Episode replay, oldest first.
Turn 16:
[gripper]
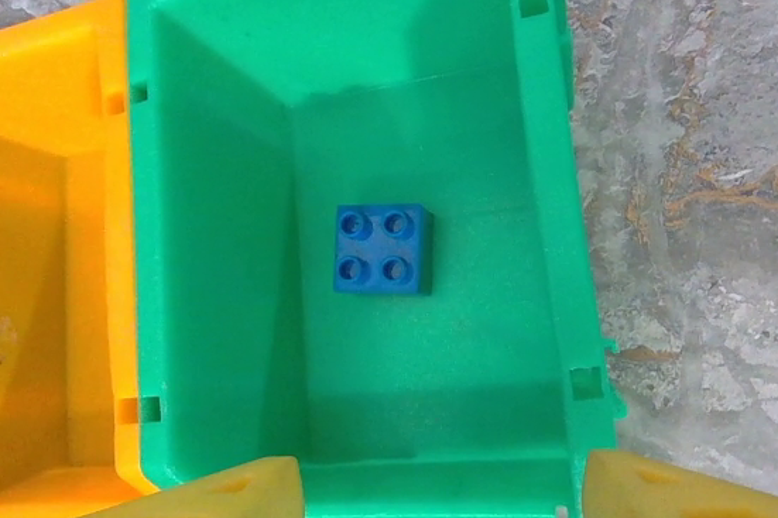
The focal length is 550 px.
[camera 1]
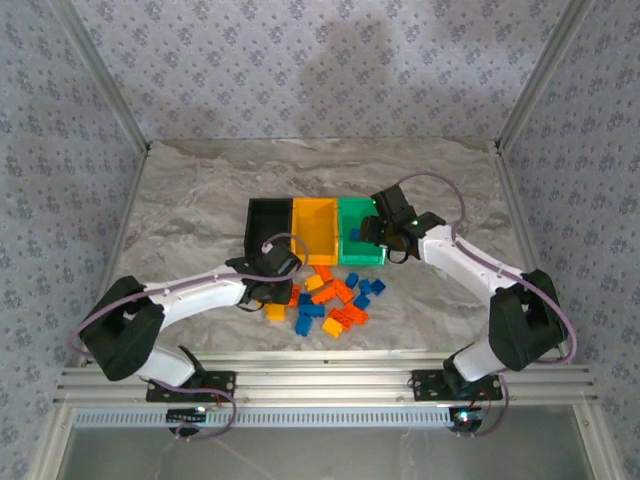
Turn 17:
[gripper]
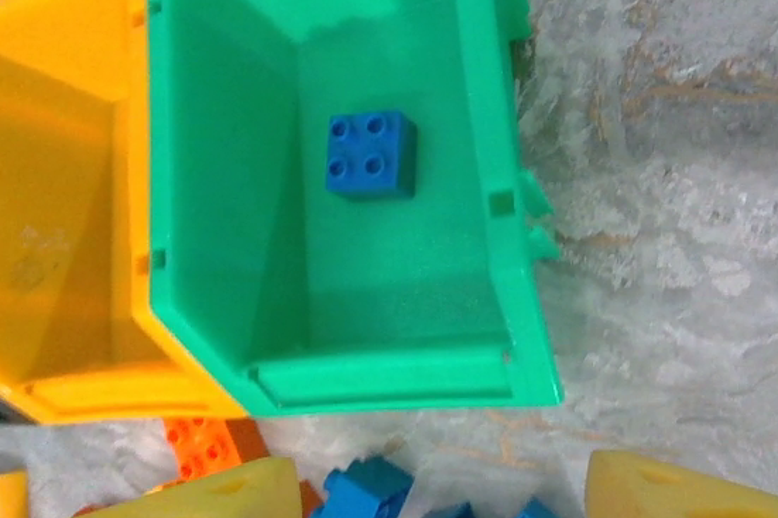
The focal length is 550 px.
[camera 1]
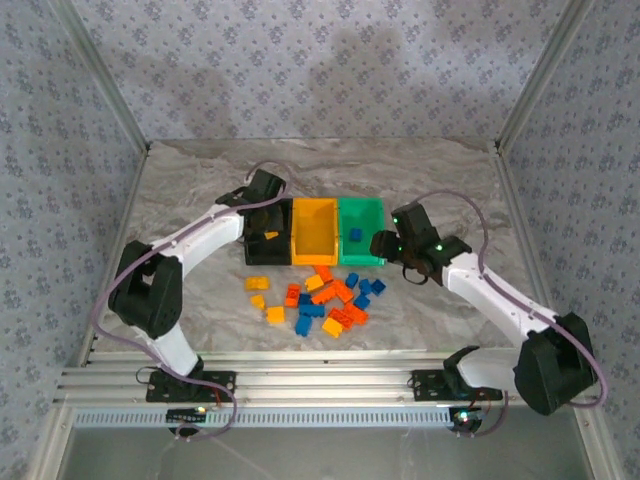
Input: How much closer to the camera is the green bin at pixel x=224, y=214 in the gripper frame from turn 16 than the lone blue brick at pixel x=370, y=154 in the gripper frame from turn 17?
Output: 0.04 meters
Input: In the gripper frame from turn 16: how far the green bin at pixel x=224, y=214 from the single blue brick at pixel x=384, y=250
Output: 0.05 meters
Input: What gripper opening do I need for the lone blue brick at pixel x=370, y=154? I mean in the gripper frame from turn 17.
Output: 0.03 meters
